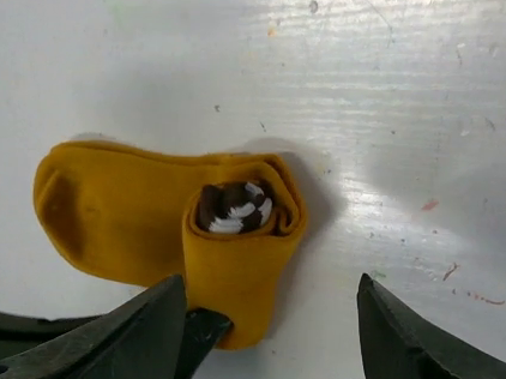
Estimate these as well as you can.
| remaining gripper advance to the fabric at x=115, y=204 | 4 inches. |
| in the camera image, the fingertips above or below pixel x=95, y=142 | Below. |
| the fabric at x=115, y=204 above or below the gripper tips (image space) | Above. |
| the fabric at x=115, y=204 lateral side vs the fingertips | Left. |
